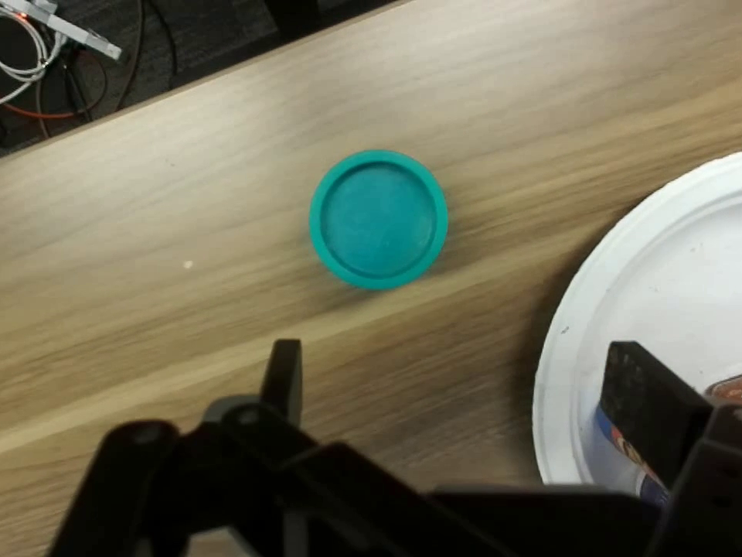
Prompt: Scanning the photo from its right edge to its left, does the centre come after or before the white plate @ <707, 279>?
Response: After.

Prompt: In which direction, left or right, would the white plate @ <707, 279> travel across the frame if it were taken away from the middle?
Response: Right.

